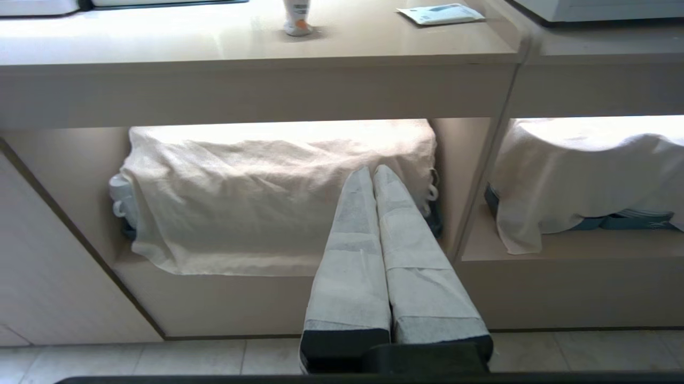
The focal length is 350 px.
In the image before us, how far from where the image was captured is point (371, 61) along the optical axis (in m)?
0.494

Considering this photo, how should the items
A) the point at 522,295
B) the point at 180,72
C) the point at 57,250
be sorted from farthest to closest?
the point at 522,295 → the point at 57,250 → the point at 180,72

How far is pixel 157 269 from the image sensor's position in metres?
0.846

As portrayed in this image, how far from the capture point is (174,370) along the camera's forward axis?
105.6cm

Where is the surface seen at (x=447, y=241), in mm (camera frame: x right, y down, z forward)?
(250, 110, 840)

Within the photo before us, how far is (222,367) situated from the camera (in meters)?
1.059

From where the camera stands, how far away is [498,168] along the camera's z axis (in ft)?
2.836

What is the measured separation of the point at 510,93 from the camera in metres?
0.543

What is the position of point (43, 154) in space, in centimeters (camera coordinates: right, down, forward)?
(-56.3, -7.7, 64.6)

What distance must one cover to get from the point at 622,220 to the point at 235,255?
38.66 inches

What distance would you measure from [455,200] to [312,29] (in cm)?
45.5

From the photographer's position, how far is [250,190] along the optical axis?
2.641ft

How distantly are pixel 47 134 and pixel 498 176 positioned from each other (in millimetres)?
982

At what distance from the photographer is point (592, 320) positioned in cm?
106.5

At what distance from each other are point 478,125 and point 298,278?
54.5 centimetres

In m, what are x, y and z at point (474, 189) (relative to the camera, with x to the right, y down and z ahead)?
(0.258, -0.012, 0.684)

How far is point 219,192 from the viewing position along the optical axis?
810 mm

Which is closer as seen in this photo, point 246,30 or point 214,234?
point 246,30

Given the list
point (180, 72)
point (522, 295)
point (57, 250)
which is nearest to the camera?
point (180, 72)

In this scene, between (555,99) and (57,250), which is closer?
(555,99)

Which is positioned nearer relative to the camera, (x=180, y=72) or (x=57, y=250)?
(x=180, y=72)

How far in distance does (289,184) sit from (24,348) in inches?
42.47

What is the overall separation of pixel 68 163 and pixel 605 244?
1.246 m
